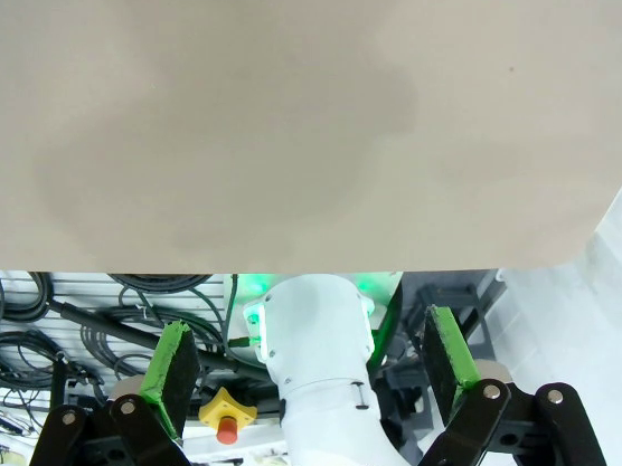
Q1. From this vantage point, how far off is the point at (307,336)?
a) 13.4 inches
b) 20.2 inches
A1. b) 20.2 inches

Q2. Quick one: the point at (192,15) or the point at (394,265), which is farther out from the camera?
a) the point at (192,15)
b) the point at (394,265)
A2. b) the point at (394,265)

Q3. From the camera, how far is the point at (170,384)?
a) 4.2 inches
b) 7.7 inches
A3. a) 4.2 inches

